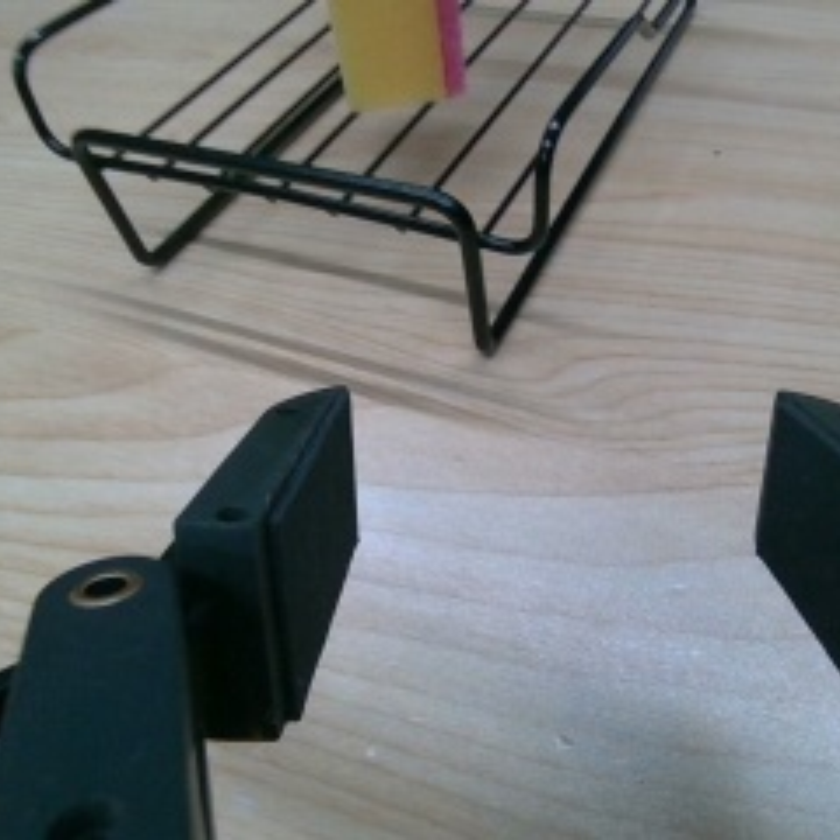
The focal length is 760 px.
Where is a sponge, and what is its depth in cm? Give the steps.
Position in the image: (400, 61)
Edges: (340, 57), (461, 42)
Apparent span = sqrt((461 - 340)^2 + (57 - 42)^2) = 122 px
Physical span ≈ 3.0 cm
Depth = focal length * physical span / apparent span = 760 * 3.0 / 122 = 18.7 cm
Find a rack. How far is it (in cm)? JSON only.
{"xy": [278, 166], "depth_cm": 16.2}
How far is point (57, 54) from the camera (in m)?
0.323
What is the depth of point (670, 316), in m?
0.188
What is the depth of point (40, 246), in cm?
23.3
